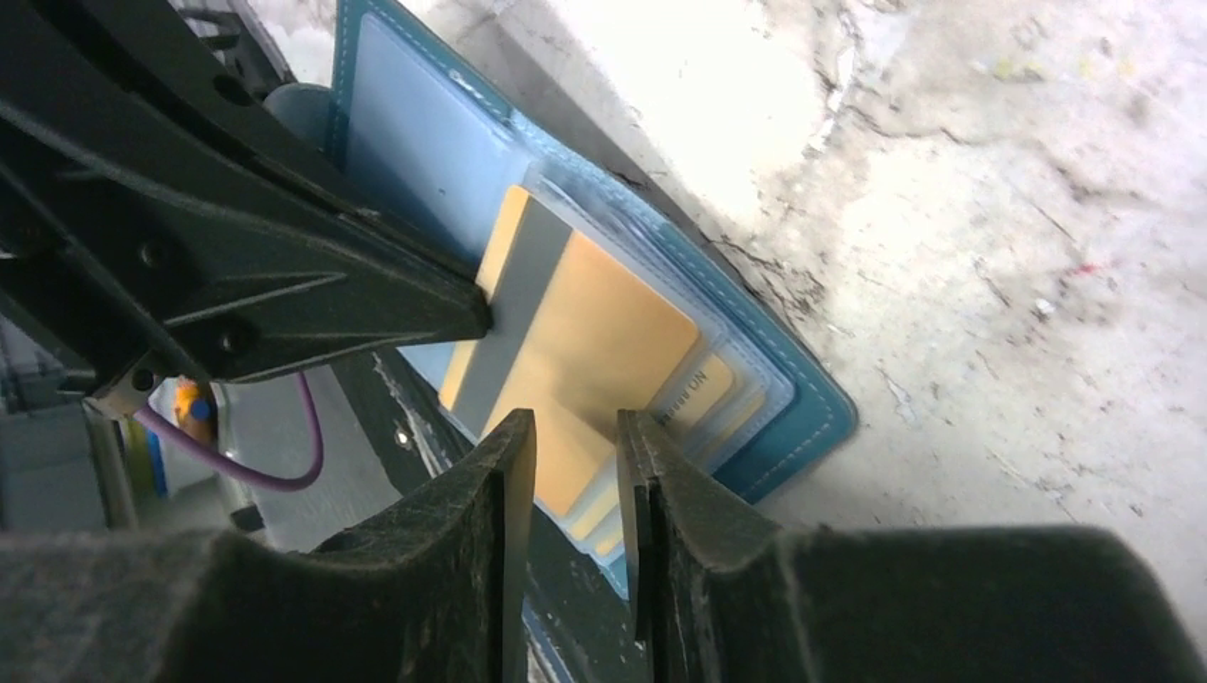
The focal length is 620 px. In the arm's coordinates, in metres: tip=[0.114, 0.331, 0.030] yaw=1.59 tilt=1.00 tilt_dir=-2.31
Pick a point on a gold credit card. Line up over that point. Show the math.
Gold credit card: pixel (580, 355)
Where the gripper would land: (596, 416)
Error right in the picture ≈ -0.002 m
Error up in the picture ≈ 0.016 m
Picture right, in the arm's axes = (cos(yaw), sin(yaw)) = (cos(1.59), sin(1.59)) = (-0.019, 1.000)
Picture up, in the arm's axes = (-sin(yaw), cos(yaw)) = (-1.000, -0.019)
Move = error right * picture right + error up * picture up = -0.002 * (-0.019, 1.000) + 0.016 * (-1.000, -0.019) = (-0.016, -0.002) m
Goal = tip + move = (0.114, 0.331) + (-0.016, -0.002) = (0.098, 0.329) m
Distance to move = sqrt((-0.016)^2 + (-0.002)^2) = 0.016 m
Lined up before moving (within 0.02 m)? 0.016 < 0.02, so yes
